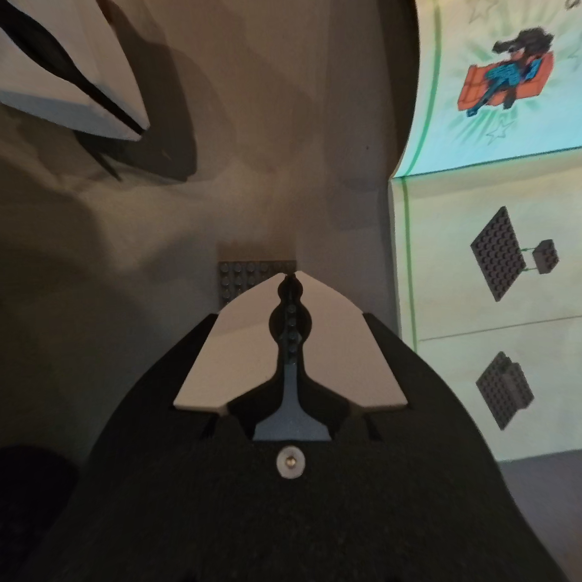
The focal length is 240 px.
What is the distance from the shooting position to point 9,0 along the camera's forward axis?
0.244 ft

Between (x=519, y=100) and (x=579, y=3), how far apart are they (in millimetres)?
31

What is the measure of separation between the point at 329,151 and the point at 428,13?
0.06 meters

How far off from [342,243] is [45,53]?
147mm

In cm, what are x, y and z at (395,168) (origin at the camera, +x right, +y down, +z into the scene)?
(5.7, -6.6, 13.2)

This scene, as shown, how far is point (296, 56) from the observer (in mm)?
135

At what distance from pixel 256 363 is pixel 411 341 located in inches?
4.80

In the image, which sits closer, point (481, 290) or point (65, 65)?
point (65, 65)

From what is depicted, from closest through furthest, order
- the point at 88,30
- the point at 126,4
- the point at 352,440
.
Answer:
the point at 352,440 < the point at 88,30 < the point at 126,4

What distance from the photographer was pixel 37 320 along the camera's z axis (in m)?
0.16

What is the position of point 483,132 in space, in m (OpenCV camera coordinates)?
(0.092, -0.076, 0.117)

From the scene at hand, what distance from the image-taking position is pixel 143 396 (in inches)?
2.61

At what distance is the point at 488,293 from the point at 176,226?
19.8 cm

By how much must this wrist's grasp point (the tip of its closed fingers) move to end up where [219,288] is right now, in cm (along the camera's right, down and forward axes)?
(-4.6, 0.7, 1.2)

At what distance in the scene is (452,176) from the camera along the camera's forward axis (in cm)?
13.9

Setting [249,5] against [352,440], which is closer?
[352,440]

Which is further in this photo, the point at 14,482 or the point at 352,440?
the point at 14,482

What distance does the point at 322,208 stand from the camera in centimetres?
14.8

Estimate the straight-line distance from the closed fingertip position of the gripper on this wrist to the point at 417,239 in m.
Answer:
0.08

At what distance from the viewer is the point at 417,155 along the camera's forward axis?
4.83 inches

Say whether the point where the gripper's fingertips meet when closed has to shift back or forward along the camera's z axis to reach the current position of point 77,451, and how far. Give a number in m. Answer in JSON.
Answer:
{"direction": "forward", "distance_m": 0.032}

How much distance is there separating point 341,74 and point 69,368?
9.85 inches

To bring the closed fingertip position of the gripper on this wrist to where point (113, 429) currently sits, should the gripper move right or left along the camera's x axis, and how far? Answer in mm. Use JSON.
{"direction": "left", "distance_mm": 43}

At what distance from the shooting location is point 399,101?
138 millimetres

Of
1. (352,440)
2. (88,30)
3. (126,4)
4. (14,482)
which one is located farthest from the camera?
(14,482)

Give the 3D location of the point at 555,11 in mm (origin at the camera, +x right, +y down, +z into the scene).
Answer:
(101, -107, 93)

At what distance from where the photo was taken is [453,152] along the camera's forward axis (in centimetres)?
12.5
